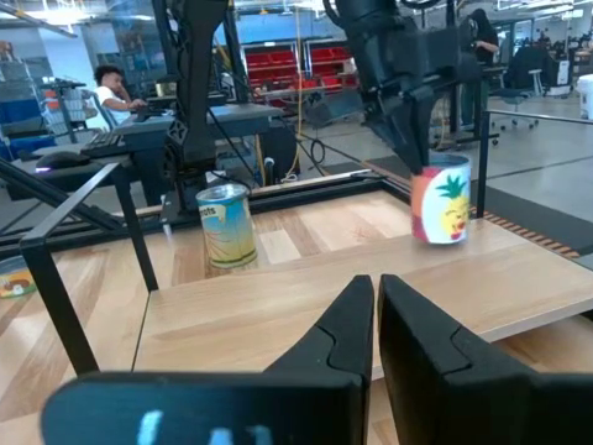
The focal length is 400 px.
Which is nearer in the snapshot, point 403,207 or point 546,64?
point 403,207

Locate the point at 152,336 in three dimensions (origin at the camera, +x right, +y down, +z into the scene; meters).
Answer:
(-0.122, 0.098, 0.356)

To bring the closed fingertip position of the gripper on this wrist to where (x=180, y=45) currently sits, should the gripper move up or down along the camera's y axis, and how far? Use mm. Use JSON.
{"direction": "up", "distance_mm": 266}

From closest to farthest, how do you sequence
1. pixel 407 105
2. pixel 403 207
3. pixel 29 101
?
pixel 407 105
pixel 403 207
pixel 29 101

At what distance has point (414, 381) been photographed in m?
0.070

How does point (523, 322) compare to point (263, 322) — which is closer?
point (523, 322)

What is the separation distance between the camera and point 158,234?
72.2 cm

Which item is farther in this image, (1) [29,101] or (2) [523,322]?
(1) [29,101]

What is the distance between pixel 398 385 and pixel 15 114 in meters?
3.892

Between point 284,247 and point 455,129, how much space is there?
11.575ft

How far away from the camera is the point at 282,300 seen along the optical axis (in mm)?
373

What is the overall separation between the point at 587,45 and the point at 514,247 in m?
4.404

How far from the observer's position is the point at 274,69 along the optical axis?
11.471ft

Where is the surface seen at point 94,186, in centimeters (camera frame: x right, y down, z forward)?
(-14.1, -2.6, 29.8)

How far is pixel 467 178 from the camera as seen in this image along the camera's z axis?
0.393 m

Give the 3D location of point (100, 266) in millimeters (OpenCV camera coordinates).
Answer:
(-288, 65, 624)

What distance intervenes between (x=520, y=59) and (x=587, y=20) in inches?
25.97

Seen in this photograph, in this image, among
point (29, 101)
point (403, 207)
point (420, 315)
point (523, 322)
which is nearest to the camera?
point (420, 315)

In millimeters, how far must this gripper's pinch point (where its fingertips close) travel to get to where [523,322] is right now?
244

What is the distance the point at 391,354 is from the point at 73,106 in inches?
145.42

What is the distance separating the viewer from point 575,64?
11.859ft

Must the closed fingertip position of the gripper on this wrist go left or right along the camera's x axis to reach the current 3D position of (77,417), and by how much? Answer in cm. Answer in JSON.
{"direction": "left", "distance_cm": 4.1}

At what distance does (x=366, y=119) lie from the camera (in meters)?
0.397

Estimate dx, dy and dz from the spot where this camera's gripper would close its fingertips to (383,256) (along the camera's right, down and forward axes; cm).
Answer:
(7.4, 1.8, 32.3)

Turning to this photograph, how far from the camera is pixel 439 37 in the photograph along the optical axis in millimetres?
343

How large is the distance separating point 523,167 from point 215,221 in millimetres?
3417

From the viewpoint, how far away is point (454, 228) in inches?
15.71
